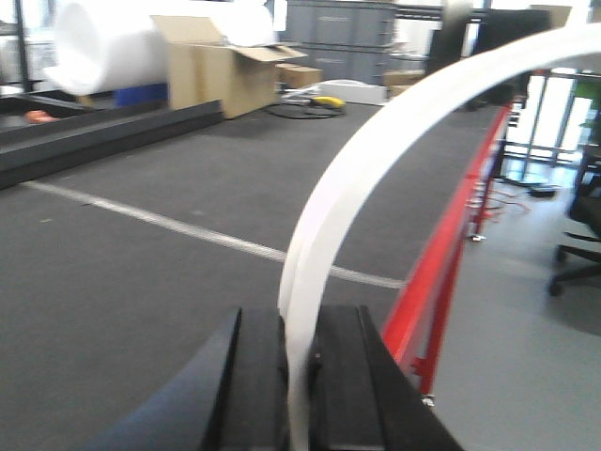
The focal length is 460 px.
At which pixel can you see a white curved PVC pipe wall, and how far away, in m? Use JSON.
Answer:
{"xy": [376, 151], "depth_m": 0.105}

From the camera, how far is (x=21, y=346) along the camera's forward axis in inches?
22.55

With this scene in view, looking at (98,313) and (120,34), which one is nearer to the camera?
(98,313)

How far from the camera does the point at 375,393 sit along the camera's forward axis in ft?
0.274

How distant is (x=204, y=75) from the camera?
167.3 centimetres

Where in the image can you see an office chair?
(577, 235)

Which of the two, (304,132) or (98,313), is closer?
(98,313)

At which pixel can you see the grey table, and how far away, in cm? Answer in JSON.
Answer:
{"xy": [141, 253], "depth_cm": 79.9}

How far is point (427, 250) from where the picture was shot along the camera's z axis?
2.808 ft

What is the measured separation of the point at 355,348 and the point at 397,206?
0.961 meters

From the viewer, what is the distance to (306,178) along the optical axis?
46.20 inches

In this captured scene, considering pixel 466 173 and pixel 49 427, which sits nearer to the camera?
pixel 49 427

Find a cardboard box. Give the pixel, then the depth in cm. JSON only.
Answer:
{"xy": [221, 75], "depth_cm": 164.0}

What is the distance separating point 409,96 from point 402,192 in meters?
1.023

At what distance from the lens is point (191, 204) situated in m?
0.999

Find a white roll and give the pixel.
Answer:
(102, 47)

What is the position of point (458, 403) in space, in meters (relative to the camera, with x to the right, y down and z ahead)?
(0.551, 0.642, 1.515)

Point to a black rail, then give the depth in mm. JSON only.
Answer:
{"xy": [95, 141], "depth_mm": 1220}

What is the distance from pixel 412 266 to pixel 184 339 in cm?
40.0

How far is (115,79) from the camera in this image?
5.829ft

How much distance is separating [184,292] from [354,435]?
650 mm

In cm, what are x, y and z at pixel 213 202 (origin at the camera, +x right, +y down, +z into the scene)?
(-16.4, -0.6, 101.5)

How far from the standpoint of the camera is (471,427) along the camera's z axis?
4.705 ft
